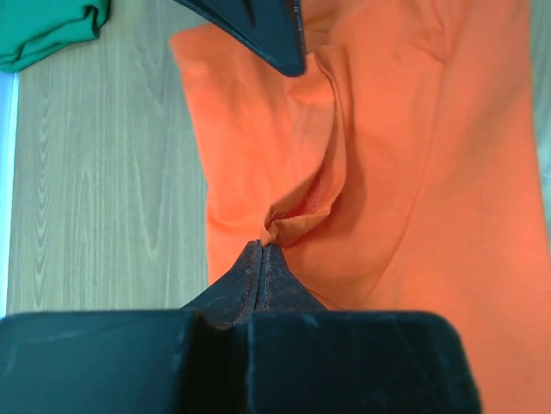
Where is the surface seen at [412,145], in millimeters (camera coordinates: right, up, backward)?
(81, 40, -200)

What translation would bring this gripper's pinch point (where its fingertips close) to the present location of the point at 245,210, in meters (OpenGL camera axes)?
(-0.017, 0.017, -0.095)

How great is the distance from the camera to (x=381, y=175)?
207 mm

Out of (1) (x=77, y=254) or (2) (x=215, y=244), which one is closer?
(2) (x=215, y=244)

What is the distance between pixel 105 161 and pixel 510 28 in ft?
1.116

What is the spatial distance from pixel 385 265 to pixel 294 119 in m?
0.110

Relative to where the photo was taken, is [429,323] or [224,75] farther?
[224,75]

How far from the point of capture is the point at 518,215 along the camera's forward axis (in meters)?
0.177

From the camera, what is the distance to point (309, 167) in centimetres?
20.7

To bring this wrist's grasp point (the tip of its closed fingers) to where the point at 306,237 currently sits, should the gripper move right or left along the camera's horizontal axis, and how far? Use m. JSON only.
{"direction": "right", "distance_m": 0.024}

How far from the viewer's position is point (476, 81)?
184 millimetres

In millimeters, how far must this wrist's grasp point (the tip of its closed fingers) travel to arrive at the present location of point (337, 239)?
74

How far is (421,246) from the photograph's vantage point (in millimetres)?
194

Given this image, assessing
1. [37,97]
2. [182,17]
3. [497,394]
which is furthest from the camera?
[37,97]

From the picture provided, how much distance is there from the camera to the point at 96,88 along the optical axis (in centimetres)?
35.4

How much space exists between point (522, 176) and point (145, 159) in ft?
0.941

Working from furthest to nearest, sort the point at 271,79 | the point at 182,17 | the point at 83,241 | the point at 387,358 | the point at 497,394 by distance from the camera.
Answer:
1. the point at 83,241
2. the point at 182,17
3. the point at 271,79
4. the point at 497,394
5. the point at 387,358

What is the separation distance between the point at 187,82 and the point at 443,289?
23.7 centimetres

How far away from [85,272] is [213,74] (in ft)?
0.755

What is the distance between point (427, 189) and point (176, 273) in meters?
0.203

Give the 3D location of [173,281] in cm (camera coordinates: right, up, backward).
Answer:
(-8.8, -5.8, -28.2)

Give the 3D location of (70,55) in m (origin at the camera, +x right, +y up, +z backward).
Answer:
(-0.238, 0.178, -0.381)

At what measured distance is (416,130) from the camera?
20.0 cm

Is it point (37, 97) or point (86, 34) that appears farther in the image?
point (37, 97)

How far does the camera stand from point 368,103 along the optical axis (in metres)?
0.214

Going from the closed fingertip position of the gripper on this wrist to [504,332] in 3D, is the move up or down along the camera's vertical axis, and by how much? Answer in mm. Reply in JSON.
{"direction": "down", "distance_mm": 46}

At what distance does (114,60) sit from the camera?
0.345 metres
